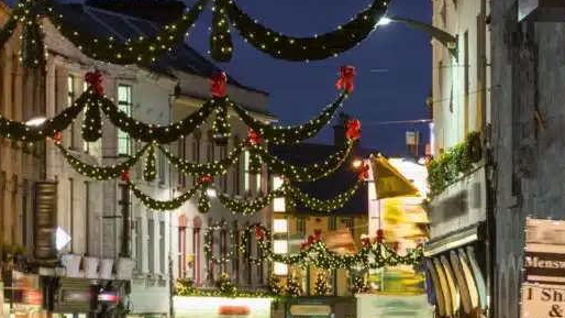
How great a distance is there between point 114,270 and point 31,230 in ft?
38.4

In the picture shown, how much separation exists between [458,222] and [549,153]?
1156 cm

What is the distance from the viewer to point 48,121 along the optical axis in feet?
108

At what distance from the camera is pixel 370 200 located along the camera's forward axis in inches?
2497

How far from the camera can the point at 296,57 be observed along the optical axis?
23.5m

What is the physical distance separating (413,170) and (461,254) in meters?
9.17

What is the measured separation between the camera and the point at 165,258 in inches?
3050

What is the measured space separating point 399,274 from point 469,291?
29.0 meters

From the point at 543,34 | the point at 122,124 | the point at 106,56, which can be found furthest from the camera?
the point at 122,124

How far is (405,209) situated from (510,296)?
641 inches

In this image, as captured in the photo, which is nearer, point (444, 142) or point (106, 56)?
point (106, 56)

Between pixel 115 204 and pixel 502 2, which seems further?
pixel 115 204

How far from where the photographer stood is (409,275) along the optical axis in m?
70.7

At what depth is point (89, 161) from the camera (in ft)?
217

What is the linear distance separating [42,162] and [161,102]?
16.1 meters

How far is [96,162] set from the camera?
2635 inches

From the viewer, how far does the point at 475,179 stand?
124 ft

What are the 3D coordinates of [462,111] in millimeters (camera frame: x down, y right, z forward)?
(-930, 3535, 41931)

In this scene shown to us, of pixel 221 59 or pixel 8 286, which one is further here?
pixel 8 286

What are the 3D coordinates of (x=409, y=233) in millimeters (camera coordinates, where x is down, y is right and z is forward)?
(1709, 2902, 48701)

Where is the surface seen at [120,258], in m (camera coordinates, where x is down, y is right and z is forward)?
(3.26, -5.34, 69.88)

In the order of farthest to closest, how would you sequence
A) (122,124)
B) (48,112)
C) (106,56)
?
1. (48,112)
2. (122,124)
3. (106,56)

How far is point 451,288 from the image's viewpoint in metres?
45.2
